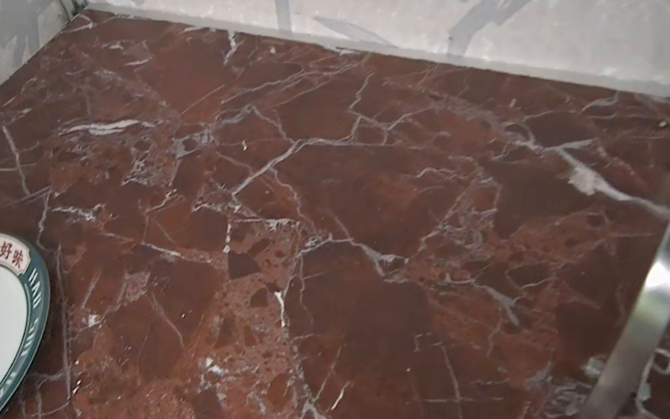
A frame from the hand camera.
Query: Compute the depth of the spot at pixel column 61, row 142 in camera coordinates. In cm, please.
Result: 51.2 cm.
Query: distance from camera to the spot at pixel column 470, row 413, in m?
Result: 0.328 m.
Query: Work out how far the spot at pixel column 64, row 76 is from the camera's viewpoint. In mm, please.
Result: 588 mm.
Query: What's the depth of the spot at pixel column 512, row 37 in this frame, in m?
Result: 0.511 m.
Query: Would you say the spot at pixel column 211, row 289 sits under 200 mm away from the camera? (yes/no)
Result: No.
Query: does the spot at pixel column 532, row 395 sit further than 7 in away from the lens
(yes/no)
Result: Yes.
